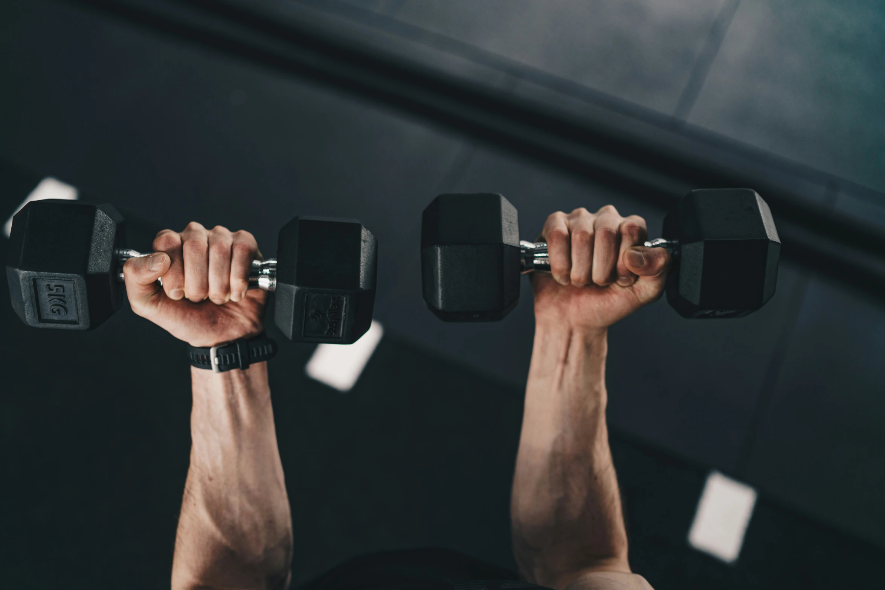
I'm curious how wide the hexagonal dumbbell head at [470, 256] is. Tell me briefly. Approximately 0.081m.
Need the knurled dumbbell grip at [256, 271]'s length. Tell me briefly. around 0.105m
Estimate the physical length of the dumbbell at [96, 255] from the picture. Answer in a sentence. My estimate is 0.230m.
